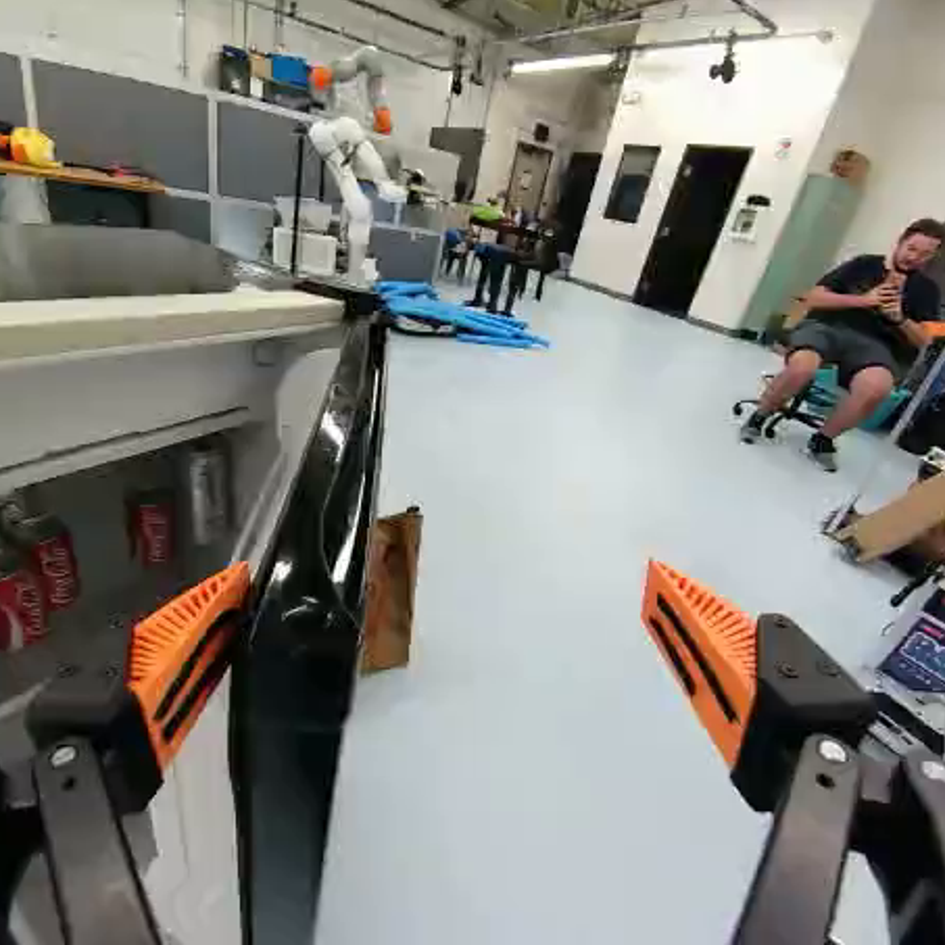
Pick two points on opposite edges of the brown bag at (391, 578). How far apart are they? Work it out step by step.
True size: about 34.7 cm
Opposite edges: (383, 668), (398, 514)
Size in the image = sqrt((398 - 383)^2 + (668 - 514)^2) = 155 px
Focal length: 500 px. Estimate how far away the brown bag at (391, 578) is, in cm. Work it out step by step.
Distance from the camera = focal length * true size / size in the image = 500 * 34.7 / 155 = 111.9 cm
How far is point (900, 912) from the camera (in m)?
0.092
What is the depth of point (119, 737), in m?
0.111
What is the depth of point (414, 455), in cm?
199.8
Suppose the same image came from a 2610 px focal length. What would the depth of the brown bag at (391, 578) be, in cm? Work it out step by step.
Distance from the camera = focal length * true size / size in the image = 2610 * 34.7 / 155 = 584.3 cm
